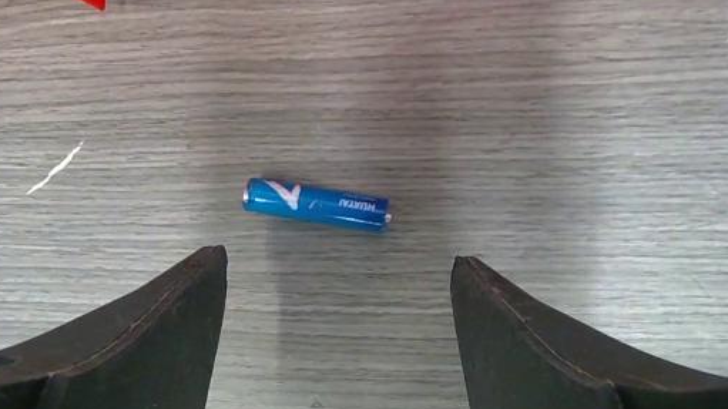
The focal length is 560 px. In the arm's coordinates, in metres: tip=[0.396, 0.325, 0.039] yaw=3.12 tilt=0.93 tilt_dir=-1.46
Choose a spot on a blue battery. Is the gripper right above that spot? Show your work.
Blue battery: at (282, 200)
Going straight down, the gripper lands at: (348, 263)
Gap right in the image ≈ -0.017 m
Gap up in the image ≈ 0.019 m
Image right, in the arm's axes = (cos(yaw), sin(yaw)) = (cos(3.12), sin(3.12)) = (-1.000, 0.022)
Image up, in the arm's axes = (-sin(yaw), cos(yaw)) = (-0.022, -1.000)
Move = gap right · image right + gap up · image up = -0.017 · (-1.000, 0.022) + 0.019 · (-0.022, -1.000) = (0.017, -0.019) m
Target = tip + move = (0.396, 0.325) + (0.017, -0.019) = (0.413, 0.306) m
Distance to move = √(0.017² + (-0.019)²) = 0.025 m
Lined up (within 0.02 m)? 0.025 ≥ 0.02, so no
